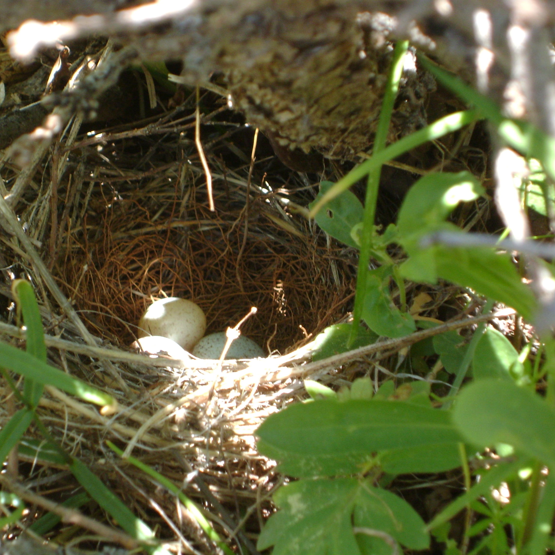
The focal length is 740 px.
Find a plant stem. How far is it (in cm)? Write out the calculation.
Pixel: (376, 181)
Endpoints: (349, 342), (400, 41)
Span in pixels = sqrt((400 - 349)**2 + (342 - 41)**2) = 305 px
Real span ~ 7.9 cm
Distance from the camera = focal length * real span / span in pixels = 740 * 7.9 / 305 = 19.2 cm
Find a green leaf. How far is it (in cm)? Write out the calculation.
Pixel: (355, 428)
Endpoints: (258, 429), (453, 426)
Span in pixels = sqrt((453 - 258)**2 + (429 - 426)**2) = 195 px
Real span ~ 4.4 cm
Distance from the camera = focal length * real span / span in pixels = 740 * 4.4 / 195 = 16.7 cm
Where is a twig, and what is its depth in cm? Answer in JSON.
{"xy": [70, 514], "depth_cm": 17.7}
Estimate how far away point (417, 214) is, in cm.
15.1
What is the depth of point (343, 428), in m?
0.167
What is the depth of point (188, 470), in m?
0.224
